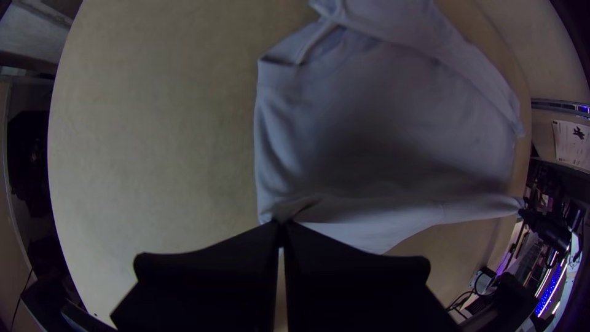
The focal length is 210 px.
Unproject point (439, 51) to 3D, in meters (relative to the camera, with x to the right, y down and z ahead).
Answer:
(0.203, -0.151, 0.184)

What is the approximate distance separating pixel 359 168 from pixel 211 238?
16.3cm

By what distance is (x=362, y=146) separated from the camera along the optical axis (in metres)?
0.202

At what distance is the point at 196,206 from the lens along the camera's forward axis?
0.605ft

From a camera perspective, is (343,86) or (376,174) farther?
(376,174)

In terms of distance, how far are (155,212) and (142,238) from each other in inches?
1.55

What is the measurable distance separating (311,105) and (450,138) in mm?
200

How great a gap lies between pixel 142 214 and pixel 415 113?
312mm

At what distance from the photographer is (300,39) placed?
0.165 m

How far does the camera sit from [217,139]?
17.7 cm

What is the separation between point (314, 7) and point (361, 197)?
7.67 inches

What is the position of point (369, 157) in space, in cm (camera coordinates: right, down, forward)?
(8.9, -1.2, 20.6)

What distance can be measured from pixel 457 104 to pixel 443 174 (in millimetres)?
100

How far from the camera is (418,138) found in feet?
0.688

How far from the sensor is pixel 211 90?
167 millimetres

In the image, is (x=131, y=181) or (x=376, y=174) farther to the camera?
(x=376, y=174)

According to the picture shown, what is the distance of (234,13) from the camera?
15.6 centimetres

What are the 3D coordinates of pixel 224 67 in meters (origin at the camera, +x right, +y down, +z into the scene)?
(-0.050, -0.088, 0.165)

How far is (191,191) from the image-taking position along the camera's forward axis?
0.181 meters

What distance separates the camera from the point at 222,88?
0.169m

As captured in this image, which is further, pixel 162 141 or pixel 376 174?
pixel 376 174
